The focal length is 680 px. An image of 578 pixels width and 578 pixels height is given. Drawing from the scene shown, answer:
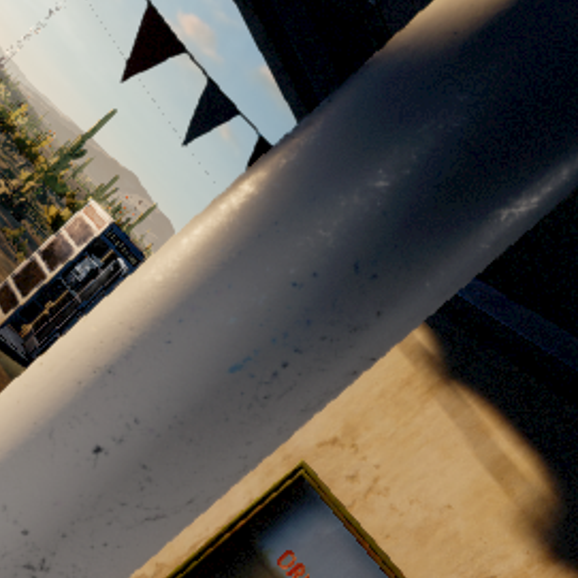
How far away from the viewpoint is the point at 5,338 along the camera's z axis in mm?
10386

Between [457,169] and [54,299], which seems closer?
[457,169]

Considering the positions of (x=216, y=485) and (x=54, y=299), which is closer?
(x=216, y=485)

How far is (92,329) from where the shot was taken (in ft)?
2.44

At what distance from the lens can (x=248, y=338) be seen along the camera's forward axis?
0.71m

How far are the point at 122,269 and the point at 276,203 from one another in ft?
34.8

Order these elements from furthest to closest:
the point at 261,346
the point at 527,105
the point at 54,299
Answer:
1. the point at 54,299
2. the point at 527,105
3. the point at 261,346

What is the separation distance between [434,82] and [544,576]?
12.6 ft

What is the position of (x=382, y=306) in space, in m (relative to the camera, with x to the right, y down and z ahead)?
(0.09, 0.02, 0.75)

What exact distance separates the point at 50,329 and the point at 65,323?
1.06 feet

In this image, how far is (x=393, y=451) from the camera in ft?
15.5

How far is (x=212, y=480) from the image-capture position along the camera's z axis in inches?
29.0

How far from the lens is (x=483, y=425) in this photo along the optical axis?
15.1ft

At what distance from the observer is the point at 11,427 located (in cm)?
70

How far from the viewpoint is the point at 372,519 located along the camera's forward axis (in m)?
4.47

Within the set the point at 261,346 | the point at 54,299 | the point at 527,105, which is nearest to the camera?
the point at 261,346

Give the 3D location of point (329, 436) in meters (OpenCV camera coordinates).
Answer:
(0.27, 1.09, 5.00)

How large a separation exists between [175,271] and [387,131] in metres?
0.26

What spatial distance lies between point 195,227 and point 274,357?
182 millimetres

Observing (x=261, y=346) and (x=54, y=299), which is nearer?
(x=261, y=346)

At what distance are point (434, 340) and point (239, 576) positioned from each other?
2.20 meters

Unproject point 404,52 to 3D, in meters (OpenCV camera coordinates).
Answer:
(0.12, -0.25, 0.81)

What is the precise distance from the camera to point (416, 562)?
13.7 feet
